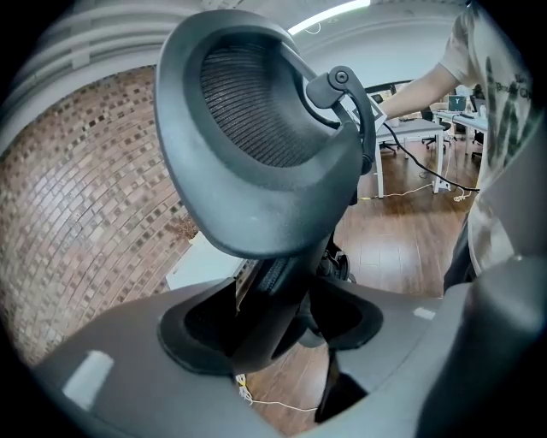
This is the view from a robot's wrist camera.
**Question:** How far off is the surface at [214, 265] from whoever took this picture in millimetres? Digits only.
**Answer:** 609

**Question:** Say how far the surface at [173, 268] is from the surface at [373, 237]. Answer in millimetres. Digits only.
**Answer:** 1714

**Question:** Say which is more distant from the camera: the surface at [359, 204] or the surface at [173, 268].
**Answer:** surface at [359, 204]

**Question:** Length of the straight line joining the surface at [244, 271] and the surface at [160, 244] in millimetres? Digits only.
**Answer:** 841

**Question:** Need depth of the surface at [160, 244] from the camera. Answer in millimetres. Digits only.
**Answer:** 723

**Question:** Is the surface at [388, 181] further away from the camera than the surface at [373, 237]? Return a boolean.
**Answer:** true

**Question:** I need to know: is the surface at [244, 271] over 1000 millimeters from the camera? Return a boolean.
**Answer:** true

